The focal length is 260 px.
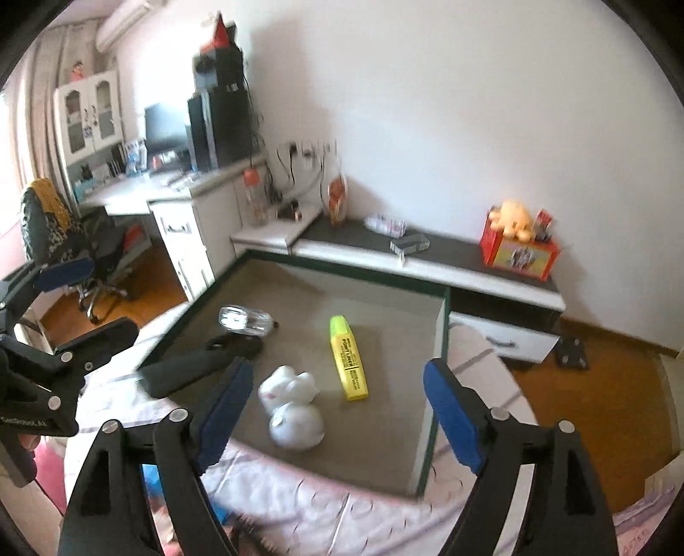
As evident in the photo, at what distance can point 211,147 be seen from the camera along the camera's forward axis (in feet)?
2.879

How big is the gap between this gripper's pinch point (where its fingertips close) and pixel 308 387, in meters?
0.097

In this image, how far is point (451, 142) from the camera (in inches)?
34.71

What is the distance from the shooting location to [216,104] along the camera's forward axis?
782mm

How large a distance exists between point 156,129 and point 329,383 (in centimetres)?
167.4

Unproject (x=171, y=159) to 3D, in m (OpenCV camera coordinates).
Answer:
(-1.049, -0.848, 1.282)

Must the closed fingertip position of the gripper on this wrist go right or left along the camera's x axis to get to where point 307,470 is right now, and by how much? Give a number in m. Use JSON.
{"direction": "left", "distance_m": 0.026}

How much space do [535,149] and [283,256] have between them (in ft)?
3.707

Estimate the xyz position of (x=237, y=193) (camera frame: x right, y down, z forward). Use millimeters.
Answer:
(-432, -438, 1043)

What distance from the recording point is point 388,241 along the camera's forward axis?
1.076 meters

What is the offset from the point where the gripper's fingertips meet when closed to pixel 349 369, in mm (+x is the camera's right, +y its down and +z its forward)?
(12, 40, 129)

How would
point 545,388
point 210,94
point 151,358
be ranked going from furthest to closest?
point 545,388 > point 210,94 > point 151,358

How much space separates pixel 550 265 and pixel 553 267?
279mm

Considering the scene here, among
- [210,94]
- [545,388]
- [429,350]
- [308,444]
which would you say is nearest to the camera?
[308,444]

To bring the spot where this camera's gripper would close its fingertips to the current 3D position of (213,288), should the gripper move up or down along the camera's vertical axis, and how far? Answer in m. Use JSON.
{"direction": "up", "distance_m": 0.042}

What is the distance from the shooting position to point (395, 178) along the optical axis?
1.069 meters

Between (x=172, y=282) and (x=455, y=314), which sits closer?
(x=455, y=314)

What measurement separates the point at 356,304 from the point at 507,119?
3.435ft

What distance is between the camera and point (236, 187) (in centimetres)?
102.4

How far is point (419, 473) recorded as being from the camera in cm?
15.2

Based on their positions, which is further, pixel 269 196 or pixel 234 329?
pixel 269 196

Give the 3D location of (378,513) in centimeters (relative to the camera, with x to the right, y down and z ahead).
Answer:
(3.5, 18.3, 16.0)

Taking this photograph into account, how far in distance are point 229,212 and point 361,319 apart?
94.4 cm

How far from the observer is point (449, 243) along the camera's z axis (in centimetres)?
107.8

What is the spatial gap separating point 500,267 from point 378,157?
698 millimetres

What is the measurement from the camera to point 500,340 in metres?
0.943

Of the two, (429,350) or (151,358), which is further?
(429,350)
